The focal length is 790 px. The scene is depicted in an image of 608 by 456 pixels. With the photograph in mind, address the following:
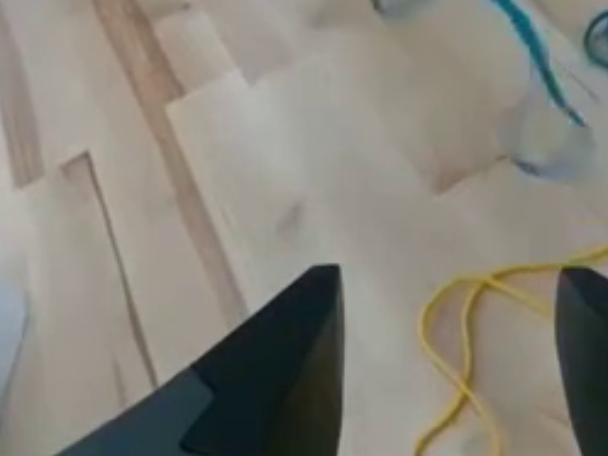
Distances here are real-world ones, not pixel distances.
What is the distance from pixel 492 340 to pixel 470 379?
1.6 centimetres

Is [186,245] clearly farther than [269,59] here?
No

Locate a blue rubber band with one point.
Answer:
(528, 35)

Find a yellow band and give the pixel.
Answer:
[470, 286]

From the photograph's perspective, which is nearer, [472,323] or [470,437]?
[470,437]

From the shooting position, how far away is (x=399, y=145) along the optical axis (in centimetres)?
34.0

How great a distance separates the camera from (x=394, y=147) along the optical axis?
1.117ft

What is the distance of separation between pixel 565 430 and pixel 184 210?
0.637 ft

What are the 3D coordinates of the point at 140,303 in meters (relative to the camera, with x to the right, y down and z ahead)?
(-0.068, 0.031, 0.344)

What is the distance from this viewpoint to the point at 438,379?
27.4cm

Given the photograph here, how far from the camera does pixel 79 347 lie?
0.344 meters

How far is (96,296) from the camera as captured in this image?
357 millimetres

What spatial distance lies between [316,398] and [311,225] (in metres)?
0.250

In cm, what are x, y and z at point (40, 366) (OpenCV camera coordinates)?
(-10.9, 5.7, 34.6)

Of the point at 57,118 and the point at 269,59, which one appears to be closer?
the point at 269,59

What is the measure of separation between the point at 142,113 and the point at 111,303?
11.3cm

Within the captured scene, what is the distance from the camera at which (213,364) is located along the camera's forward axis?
7.8cm

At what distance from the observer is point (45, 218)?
398 mm

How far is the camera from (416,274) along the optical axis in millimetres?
301
